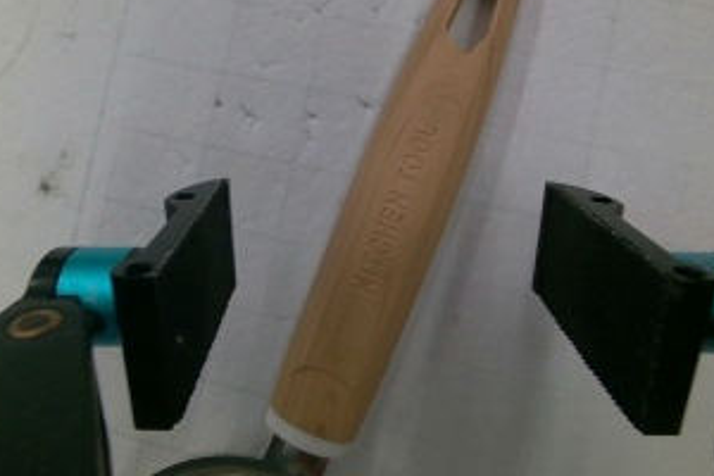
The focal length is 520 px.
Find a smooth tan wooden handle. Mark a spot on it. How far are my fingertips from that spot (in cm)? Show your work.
Where the fingertips would meet: at (379, 224), depth ~ 11.4 cm
Smooth tan wooden handle: at (403, 227), depth ~ 11.2 cm
Ahead = object depth - fingertip depth = 11.2 - 11.4 = -0.2 cm
Right of the fingertips ~ 0.5 cm
Down from the fingertips ~ 0.0 cm
Total distance = sqrt(ahead**2 + right**2 + down**2) = sqrt((-0.2)**2 + 0.5**2 + 0.0**2) = 0.5 cm
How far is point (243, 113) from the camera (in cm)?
13.5
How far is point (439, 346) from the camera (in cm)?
12.8
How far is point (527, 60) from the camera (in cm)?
12.9
